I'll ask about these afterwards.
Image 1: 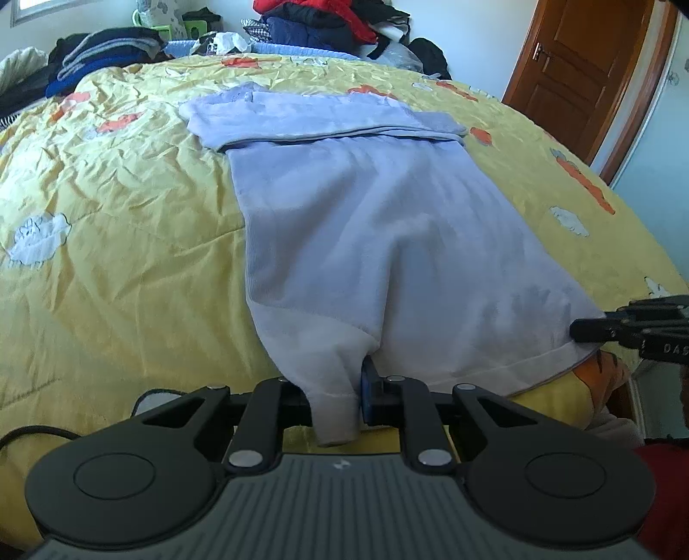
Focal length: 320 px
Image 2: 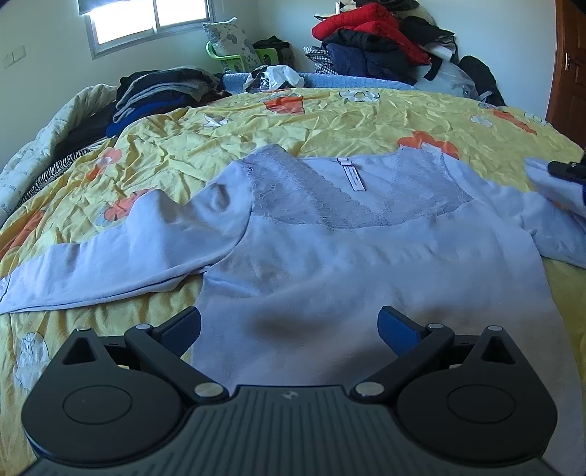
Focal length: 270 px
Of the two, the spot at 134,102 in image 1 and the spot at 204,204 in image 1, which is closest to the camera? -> spot at 204,204 in image 1
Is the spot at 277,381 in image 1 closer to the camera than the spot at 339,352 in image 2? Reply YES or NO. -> YES.
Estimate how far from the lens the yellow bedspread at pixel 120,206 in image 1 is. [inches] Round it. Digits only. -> 8
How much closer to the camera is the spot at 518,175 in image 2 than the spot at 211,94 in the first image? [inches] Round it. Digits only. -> 3
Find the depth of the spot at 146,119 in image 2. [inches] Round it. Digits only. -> 20
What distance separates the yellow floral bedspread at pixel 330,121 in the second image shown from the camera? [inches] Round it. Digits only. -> 17
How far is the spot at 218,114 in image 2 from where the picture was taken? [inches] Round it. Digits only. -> 21
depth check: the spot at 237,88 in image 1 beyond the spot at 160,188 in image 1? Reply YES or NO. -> YES.
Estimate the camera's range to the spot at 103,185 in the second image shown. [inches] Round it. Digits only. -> 14
